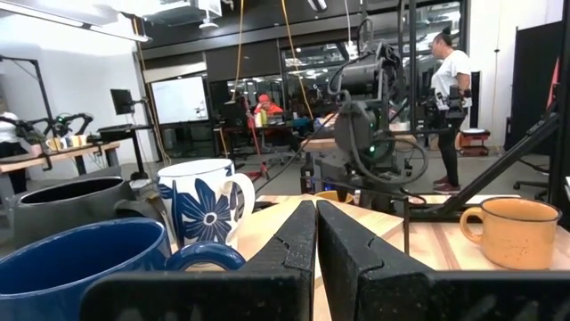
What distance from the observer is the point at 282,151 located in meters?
4.643

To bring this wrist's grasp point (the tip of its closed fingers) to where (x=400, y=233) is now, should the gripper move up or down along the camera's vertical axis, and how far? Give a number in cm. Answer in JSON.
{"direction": "down", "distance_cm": 8.7}

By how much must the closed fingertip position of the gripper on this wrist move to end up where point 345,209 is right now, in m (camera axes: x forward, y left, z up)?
(0.342, -0.080, -0.054)

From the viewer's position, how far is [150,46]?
16.390 ft

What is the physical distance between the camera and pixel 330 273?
0.271ft

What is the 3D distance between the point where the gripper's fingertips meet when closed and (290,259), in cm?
4.8

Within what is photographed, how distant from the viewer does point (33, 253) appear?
177 mm

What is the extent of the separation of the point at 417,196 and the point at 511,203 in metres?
0.251

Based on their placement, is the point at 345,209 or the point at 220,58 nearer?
the point at 345,209

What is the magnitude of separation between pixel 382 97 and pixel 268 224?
1.004ft

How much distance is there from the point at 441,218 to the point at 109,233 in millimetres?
709

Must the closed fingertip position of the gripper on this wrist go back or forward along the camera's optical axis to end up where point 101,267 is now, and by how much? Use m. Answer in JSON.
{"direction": "forward", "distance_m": 0.092}

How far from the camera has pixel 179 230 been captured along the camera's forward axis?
0.273 meters

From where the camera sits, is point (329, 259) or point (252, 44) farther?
point (252, 44)

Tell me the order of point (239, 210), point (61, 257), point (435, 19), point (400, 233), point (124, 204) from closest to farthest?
point (61, 257), point (124, 204), point (239, 210), point (400, 233), point (435, 19)

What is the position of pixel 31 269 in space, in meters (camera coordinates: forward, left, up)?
(0.174, 0.157, -0.065)

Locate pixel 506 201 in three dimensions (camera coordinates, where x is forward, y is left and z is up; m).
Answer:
(0.546, -0.418, -0.072)

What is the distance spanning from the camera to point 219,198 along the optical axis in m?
0.280

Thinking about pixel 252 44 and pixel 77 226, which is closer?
pixel 77 226

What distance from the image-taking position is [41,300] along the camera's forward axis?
0.434 ft

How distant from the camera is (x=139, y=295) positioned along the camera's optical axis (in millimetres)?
35

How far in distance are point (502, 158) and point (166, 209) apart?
697 mm

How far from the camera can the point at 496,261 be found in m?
0.513

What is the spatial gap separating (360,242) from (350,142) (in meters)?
0.425

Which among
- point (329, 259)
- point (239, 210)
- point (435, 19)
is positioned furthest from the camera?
point (435, 19)

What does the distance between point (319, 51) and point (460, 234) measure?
4683 millimetres

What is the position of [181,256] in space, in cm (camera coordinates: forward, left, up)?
(17.9, 6.6, -5.8)
